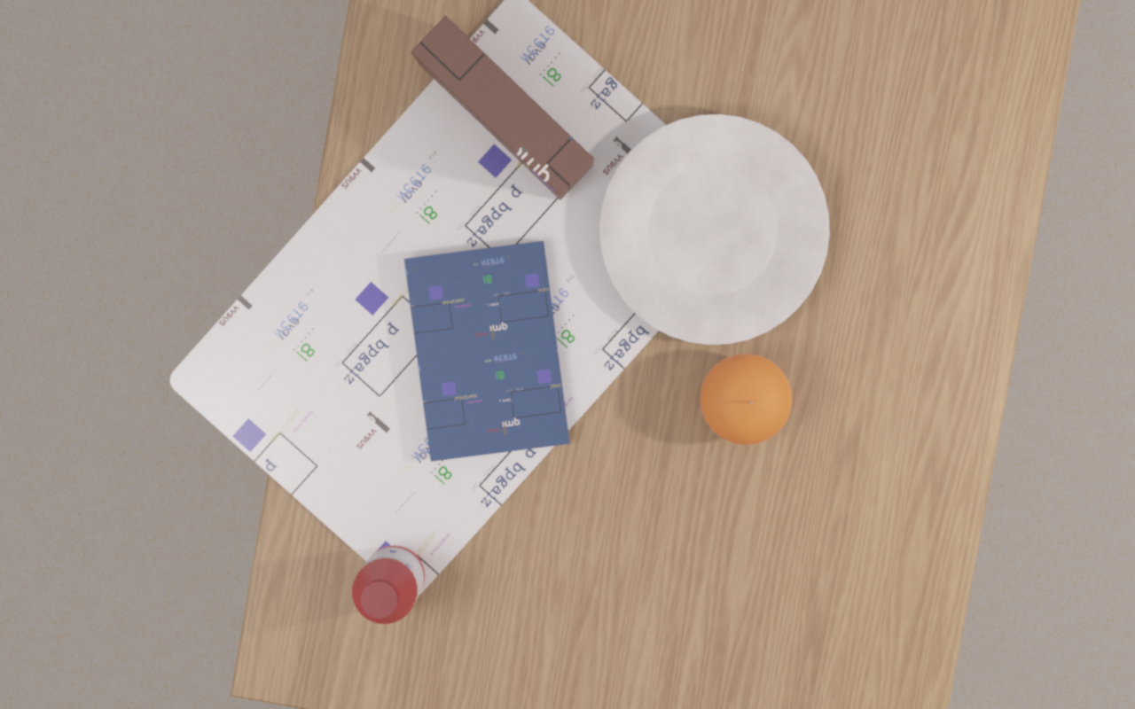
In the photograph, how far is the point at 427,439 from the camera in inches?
61.53

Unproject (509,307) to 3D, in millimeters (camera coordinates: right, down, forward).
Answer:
(-50, -40, 1558)

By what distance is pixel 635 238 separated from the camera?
1.562 metres

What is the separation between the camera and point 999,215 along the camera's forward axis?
5.154 feet

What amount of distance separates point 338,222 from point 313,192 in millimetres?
654

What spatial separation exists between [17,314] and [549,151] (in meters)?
1.003

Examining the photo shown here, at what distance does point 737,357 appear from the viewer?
1.529 m

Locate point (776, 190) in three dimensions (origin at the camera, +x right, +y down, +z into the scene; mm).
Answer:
(182, -142, 1561)

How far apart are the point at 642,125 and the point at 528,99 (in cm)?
13.4

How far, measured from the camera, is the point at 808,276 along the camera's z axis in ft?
5.091

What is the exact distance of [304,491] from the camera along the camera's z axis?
1.580 metres

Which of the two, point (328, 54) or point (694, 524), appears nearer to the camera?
point (694, 524)

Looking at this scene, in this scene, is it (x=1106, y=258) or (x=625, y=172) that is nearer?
(x=625, y=172)

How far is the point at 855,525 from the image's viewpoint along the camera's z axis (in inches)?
62.28

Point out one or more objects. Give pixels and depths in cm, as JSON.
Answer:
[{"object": "bottle", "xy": [388, 584], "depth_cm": 145.8}, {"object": "plate", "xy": [714, 229], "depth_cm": 156.6}]

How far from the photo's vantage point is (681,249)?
61.67 inches

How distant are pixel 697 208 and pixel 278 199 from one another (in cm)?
80.1
